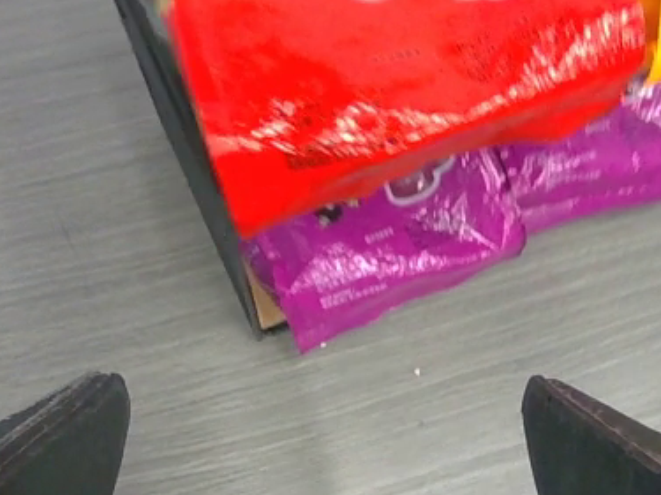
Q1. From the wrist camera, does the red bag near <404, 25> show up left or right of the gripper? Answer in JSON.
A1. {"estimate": "right"}

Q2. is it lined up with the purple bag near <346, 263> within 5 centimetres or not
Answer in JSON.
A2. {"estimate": false}

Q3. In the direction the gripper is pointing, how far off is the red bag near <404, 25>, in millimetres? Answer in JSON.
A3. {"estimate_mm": 109}

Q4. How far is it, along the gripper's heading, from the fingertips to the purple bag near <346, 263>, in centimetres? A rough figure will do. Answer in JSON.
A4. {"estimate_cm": 14}

